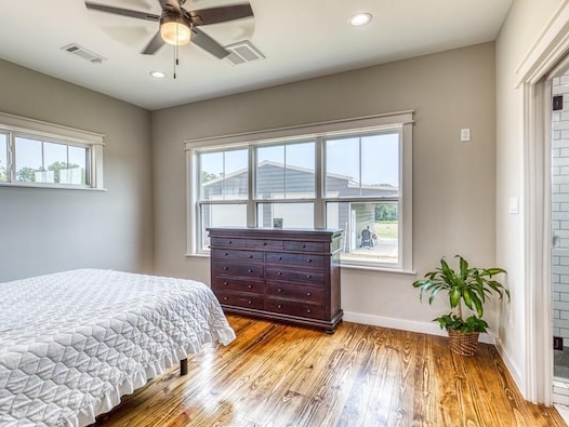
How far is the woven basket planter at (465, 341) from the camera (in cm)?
260.0
